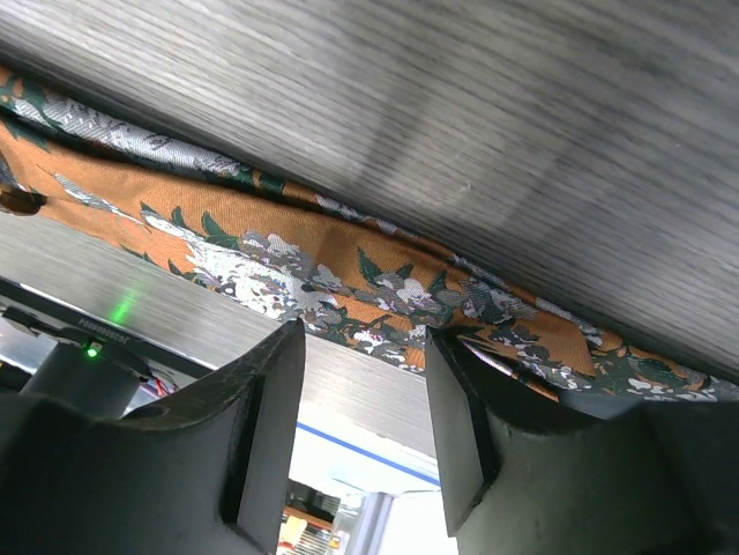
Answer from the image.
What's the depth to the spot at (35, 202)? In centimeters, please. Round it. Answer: Approx. 15 cm
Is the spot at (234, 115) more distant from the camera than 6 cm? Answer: Yes
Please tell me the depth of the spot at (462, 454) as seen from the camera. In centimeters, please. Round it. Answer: Approx. 9 cm
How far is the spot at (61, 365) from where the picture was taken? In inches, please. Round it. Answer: Approx. 11 in
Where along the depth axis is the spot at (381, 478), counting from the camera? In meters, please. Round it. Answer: Approx. 0.45 m
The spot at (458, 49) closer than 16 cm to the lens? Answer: Yes
